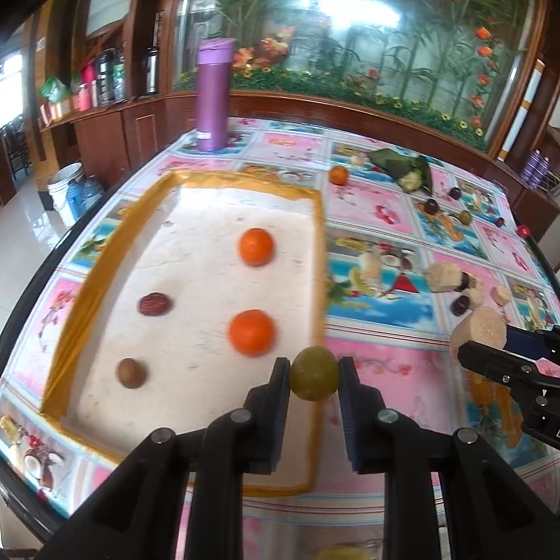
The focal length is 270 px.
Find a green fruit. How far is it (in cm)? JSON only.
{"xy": [315, 373], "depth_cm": 10.8}
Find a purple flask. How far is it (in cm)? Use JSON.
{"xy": [214, 93], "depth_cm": 32.6}
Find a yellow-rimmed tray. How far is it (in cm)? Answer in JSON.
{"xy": [110, 254], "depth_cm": 17.8}
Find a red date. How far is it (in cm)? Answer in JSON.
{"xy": [155, 304], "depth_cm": 18.9}
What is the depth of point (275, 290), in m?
0.23
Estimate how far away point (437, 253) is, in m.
0.32
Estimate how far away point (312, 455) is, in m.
0.13
